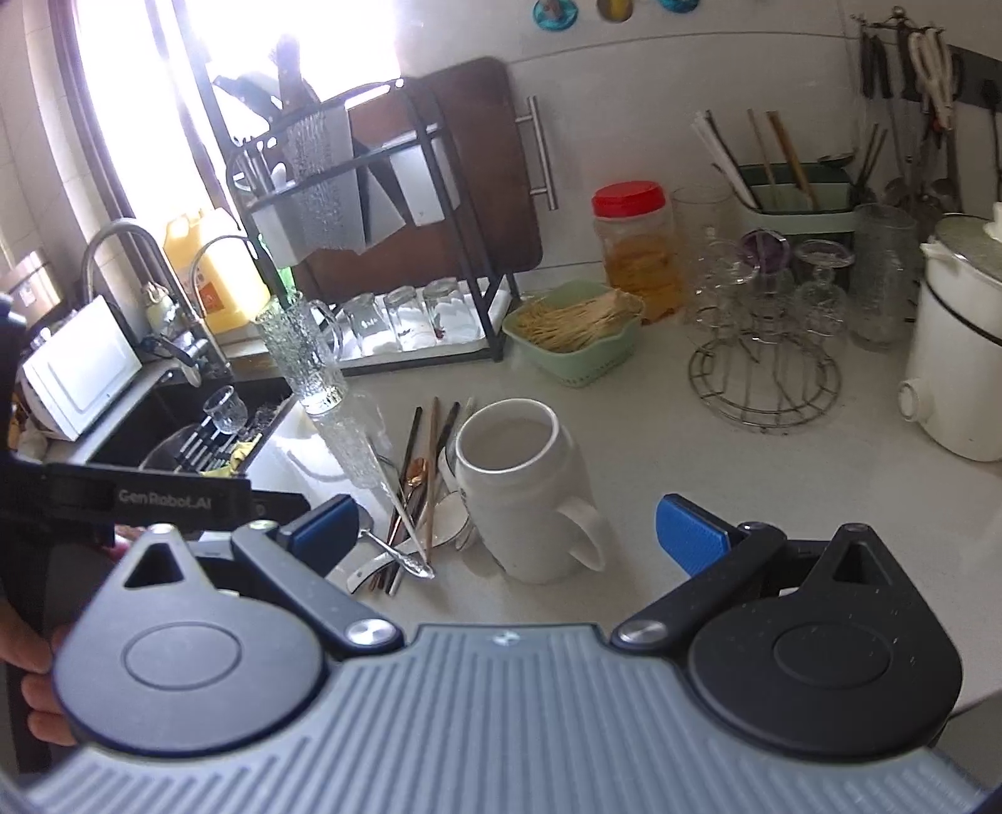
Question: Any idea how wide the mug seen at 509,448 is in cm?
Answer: 8.1 centimetres.

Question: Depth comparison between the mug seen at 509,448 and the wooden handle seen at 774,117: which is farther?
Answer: The wooden handle.

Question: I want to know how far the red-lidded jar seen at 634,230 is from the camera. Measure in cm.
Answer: 51.9 centimetres.

